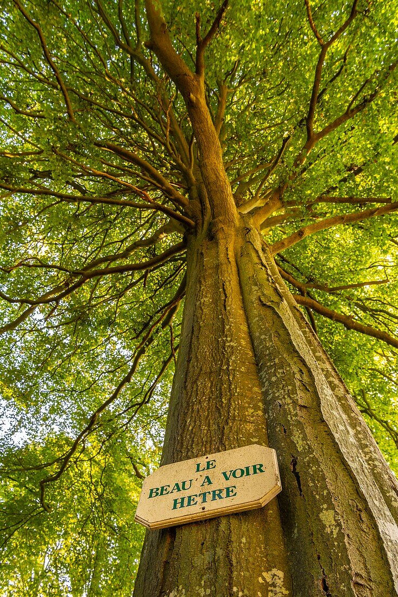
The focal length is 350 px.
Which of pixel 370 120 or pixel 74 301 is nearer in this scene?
pixel 370 120

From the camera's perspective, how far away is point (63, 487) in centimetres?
652

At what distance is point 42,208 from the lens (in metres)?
6.42

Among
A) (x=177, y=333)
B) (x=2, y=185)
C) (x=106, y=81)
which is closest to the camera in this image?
(x=2, y=185)

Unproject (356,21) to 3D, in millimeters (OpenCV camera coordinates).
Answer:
(1904, -3344, 4230)

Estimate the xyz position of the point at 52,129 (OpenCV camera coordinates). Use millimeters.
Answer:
(-1479, -1701, 3531)

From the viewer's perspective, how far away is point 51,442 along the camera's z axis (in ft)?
23.7

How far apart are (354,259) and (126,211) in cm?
467

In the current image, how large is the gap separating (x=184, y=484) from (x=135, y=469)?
16.8 feet

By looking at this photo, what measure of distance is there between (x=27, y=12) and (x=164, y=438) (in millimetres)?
4409

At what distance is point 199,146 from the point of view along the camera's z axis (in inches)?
169

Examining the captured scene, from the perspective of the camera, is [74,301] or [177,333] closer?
[74,301]

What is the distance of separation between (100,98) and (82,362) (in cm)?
511

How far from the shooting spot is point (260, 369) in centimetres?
191

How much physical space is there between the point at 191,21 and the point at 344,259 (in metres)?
5.04

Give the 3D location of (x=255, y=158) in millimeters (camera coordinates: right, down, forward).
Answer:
(1068, -2645, 6621)

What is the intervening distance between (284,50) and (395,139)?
2343mm

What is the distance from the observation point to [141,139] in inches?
243

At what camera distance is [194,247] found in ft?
12.3

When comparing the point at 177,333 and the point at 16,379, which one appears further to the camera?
the point at 177,333

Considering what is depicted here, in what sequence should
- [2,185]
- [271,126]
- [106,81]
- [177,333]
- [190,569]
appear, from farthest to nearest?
1. [177,333]
2. [271,126]
3. [106,81]
4. [2,185]
5. [190,569]

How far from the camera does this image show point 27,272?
6715mm

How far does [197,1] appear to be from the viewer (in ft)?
13.3
